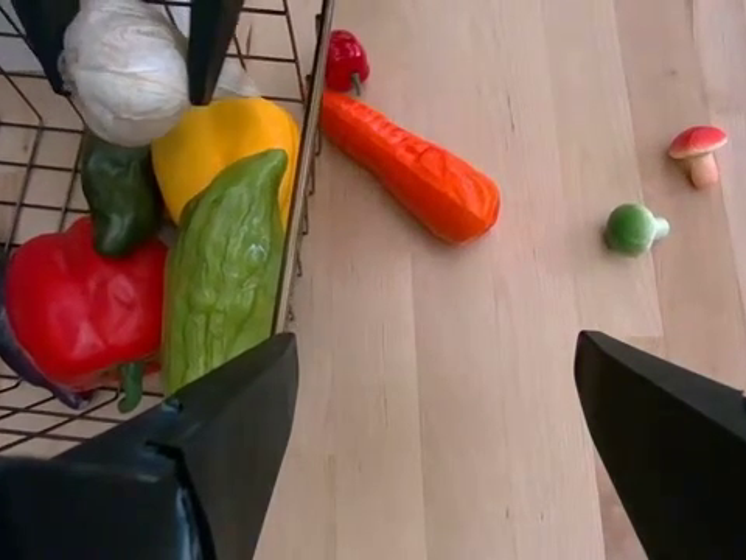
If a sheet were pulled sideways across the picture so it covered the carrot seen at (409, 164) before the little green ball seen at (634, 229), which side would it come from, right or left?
left
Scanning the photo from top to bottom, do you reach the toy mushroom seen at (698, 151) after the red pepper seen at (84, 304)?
no
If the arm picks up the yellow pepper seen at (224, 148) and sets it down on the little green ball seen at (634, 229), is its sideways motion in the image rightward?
yes
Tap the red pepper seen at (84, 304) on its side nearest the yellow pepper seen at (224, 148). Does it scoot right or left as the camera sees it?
left
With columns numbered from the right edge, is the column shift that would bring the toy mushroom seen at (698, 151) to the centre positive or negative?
positive
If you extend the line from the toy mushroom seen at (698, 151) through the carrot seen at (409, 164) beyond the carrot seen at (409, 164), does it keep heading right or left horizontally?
left
